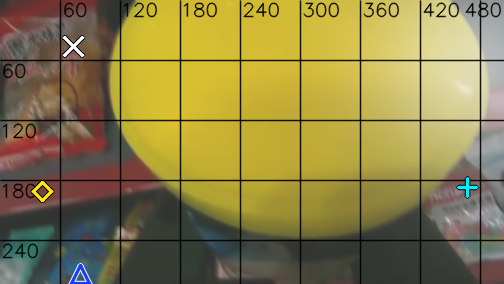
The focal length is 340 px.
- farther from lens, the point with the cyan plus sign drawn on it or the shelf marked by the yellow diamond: point with the cyan plus sign drawn on it
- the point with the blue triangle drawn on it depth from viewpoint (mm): 804
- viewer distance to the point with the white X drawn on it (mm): 447
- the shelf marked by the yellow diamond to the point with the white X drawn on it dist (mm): 196
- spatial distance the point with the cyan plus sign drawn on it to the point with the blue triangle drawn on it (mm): 879
